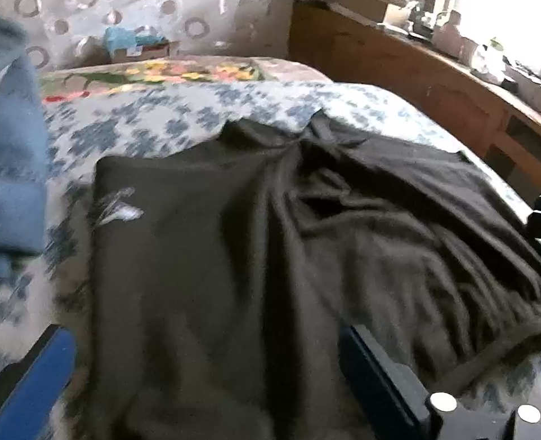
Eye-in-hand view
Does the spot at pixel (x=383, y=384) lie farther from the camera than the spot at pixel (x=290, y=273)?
no

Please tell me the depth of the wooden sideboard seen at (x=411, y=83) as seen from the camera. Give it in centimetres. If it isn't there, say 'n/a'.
139.7 cm, roughly.

